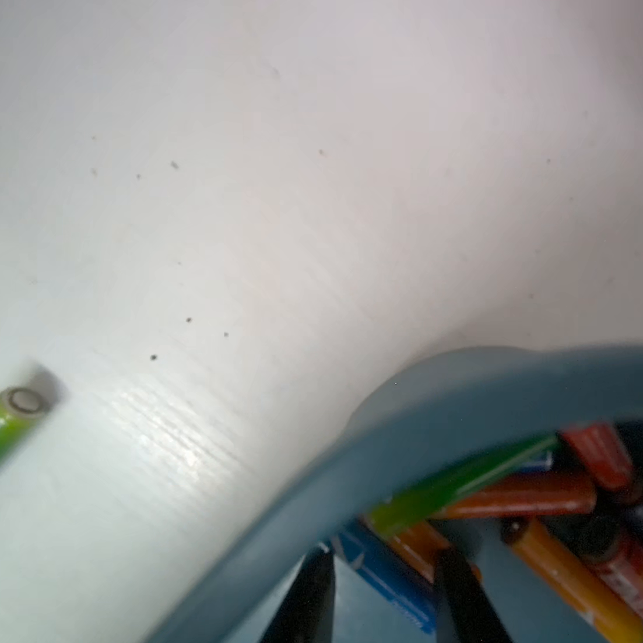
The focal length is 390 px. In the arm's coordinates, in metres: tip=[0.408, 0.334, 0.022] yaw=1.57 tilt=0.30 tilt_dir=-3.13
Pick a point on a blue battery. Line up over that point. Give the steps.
Blue battery: pixel (391, 584)
Where the gripper would land: (377, 557)
Offset right in the picture ≈ 0.003 m
Offset up in the picture ≈ -0.007 m
Picture right, in the arm's axes = (cos(yaw), sin(yaw)) = (cos(1.57), sin(1.57)) = (0.001, 1.000)
Picture up, in the arm's axes = (-sin(yaw), cos(yaw)) = (-1.000, 0.001)
Move = offset right × picture right + offset up × picture up = 0.003 × (0.001, 1.000) + (-0.007) × (-1.000, 0.001) = (0.007, 0.003) m
New position = tip + move = (0.408, 0.334) + (0.007, 0.003) = (0.415, 0.337) m
Length of the move = √(0.007² + 0.003²) = 0.008 m
Lined up to begin with (within 0.02 m)? 0.008 < 0.02, so yes
